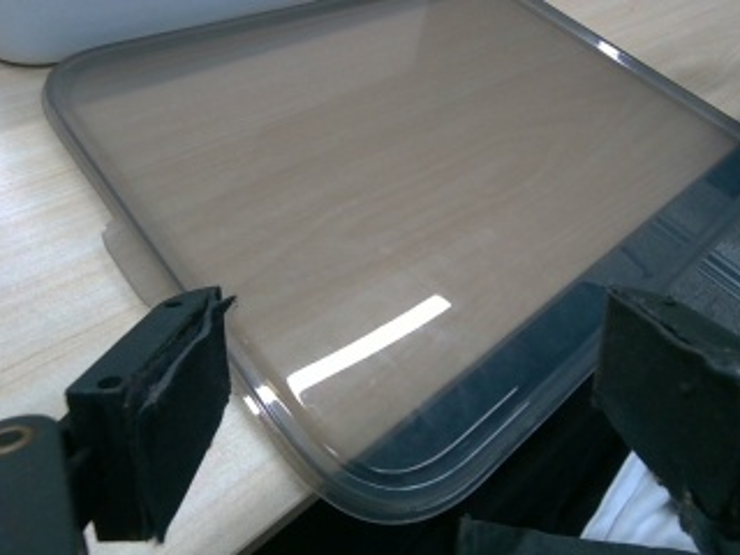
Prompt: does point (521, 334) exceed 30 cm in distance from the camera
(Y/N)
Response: N

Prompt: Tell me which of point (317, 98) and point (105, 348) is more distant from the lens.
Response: point (317, 98)

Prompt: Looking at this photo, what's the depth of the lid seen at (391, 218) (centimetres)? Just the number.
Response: 20.9

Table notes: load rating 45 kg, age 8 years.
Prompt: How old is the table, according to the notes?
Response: The table is 8 years old.

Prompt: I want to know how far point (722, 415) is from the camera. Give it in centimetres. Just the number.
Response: 6.4

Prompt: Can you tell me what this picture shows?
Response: A translucent grey plastic lid sits partly over the edge of a light wooden table, with the two dark jaws of a gripper in the foreground.

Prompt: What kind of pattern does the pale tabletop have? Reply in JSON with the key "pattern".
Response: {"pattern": "wood grain"}

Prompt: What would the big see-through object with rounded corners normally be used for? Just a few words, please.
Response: Covering a storage container

